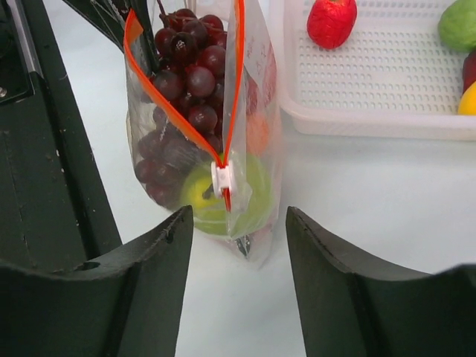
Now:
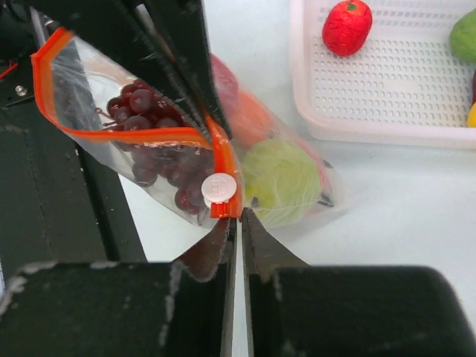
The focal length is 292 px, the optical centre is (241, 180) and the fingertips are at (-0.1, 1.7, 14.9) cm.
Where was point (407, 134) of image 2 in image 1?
[399, 123]
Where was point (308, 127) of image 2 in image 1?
[293, 122]
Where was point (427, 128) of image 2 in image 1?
[419, 116]
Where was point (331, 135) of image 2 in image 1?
[317, 128]
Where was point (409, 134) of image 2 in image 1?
[400, 123]
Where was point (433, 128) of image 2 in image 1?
[425, 116]
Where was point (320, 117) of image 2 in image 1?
[305, 110]
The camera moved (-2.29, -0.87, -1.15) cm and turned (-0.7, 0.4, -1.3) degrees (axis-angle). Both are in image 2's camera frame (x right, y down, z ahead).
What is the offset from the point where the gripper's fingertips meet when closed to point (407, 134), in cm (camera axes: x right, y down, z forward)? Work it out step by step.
In image 1: (399, 123)
Lens distortion: small
Corrected for the turn = (399, 123) rotated by (0.7, -0.4, 1.3) degrees = (398, 123)
Shift in y = 123 − 134 = -11 px
Pixels from centre = 123 − 180 = -57 px
Depth = (focal length × move down − pixels from centre × move ahead) / shift = (292 × (-0.87) − (-57) × (-1.15)) / (-11) = (-254.04 − 65.55) / (-11) = -319.59 / (-11) = 29.1 cm
Right of the camera ≈ 16.8 cm
Down from the camera ≈ -4.7 cm
From the fingertips = (right, down, depth) − fingertips = (16.8, -4.7, 29.1) − (-0.1, 1.7, 14.9) = (16.9, -6.4, 14.2) cm
Between the fingers? no
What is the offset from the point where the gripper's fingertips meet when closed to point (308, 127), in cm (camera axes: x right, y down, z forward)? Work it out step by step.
In image 1: (293, 122)
Lens distortion: small
Corrected for the turn = (293, 122) rotated by (0.7, -0.4, 1.3) degrees = (292, 120)
Shift in x = 292 − 308 = -16 px
Pixels from centre = 292 − 241 = 51 px
Depth = (focal length × move right − pixels from centre × move ahead) / shift = (292 × (-2.29) − 51 × (-1.15)) / (-16) = (-668.68 − (-58.65)) / (-16) = -610.03 / (-16) = 38.1 cm
Right of the camera = (x − centre x) × depth / focal length = (308 − 241) × 38.1 / 292 = 8.7 cm
Down from the camera = (y − centre y) × depth / focal length = (127 − 180) × 38.1 / 292 = -6.9 cm
From the fingertips = (right, down, depth) − fingertips = (8.7, -6.9, 38.1) − (-0.1, 1.7, 14.9) = (8.8, -8.6, 23.2) cm
Between the fingers? no
